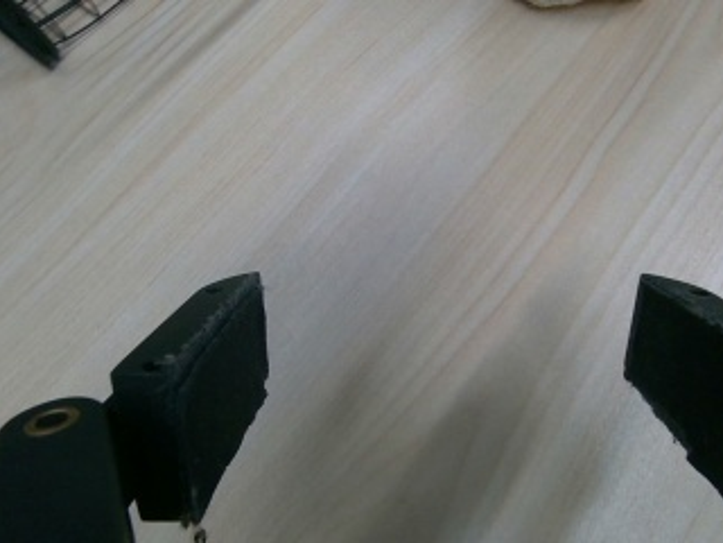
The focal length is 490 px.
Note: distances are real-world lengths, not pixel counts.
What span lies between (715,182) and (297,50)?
0.461ft

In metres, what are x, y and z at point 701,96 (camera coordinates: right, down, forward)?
(0.109, -0.057, 0.148)

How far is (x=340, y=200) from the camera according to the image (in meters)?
0.150

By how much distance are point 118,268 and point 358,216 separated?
0.073 metres

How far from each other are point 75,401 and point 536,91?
0.488 ft

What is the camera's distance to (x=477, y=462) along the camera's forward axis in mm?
124

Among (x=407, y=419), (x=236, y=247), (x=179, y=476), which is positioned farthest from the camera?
(x=236, y=247)

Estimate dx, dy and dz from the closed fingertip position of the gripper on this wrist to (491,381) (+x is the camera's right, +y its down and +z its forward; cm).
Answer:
(1.5, 2.2, 1.7)

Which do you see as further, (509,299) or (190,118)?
(190,118)

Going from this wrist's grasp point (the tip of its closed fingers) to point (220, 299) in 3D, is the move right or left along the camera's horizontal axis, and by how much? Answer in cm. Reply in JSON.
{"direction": "left", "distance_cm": 4.4}

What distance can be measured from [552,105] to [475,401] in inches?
3.79

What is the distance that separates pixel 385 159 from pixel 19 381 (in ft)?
0.400

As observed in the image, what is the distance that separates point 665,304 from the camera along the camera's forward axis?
8.2 centimetres

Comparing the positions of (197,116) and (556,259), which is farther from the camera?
(197,116)

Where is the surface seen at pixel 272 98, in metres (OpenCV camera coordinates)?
(-0.029, -0.057, 0.164)

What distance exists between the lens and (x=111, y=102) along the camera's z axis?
0.170 m

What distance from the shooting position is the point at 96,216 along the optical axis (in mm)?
158

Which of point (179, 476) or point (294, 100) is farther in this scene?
point (294, 100)

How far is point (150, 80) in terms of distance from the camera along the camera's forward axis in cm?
17.2

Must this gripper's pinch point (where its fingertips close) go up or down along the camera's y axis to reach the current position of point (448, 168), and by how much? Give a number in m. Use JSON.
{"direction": "up", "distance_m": 0.039}

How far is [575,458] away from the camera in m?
0.121

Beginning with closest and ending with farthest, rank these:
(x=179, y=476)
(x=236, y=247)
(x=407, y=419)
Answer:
(x=179, y=476), (x=407, y=419), (x=236, y=247)

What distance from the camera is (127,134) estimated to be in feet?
0.543

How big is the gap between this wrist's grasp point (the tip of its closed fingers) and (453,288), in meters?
0.027

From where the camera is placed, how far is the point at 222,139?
0.529ft

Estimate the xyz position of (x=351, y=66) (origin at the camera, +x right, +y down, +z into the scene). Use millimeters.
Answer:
(-3, -68, 165)

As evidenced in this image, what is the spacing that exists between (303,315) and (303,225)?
0.028 meters
